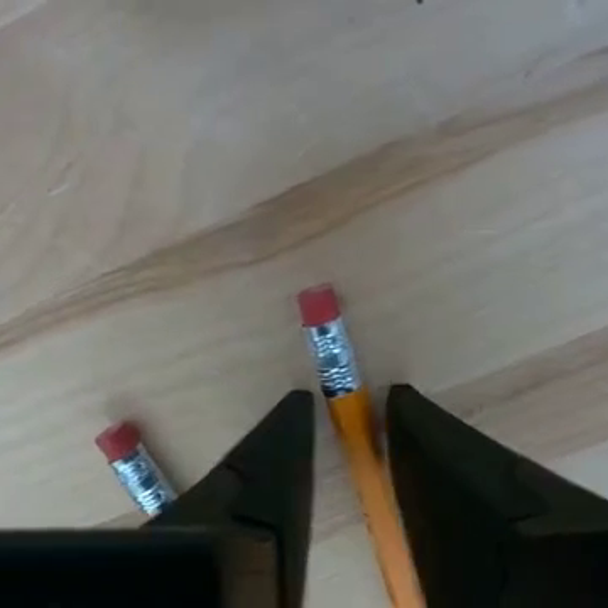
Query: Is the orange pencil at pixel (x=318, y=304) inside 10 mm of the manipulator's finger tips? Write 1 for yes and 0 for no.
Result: 0
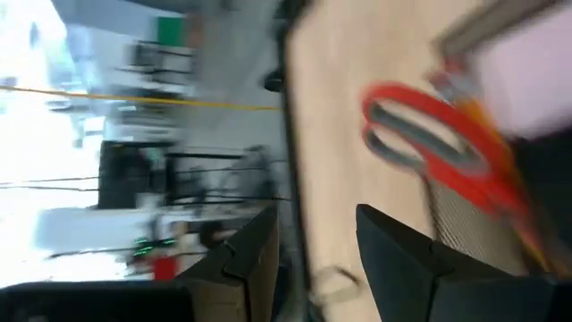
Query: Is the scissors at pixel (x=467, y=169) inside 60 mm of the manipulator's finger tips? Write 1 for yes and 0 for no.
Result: 0
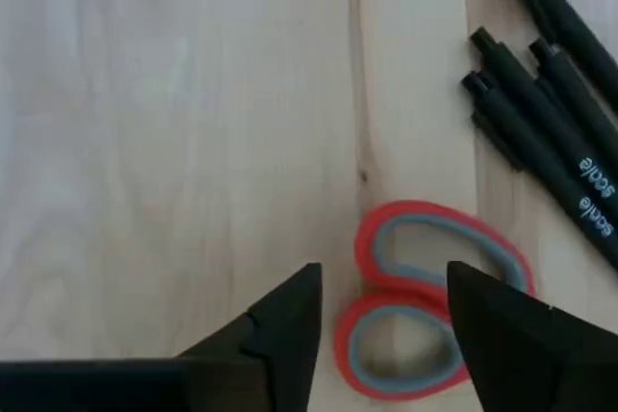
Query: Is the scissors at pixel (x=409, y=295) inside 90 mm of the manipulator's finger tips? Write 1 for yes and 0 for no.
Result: 1
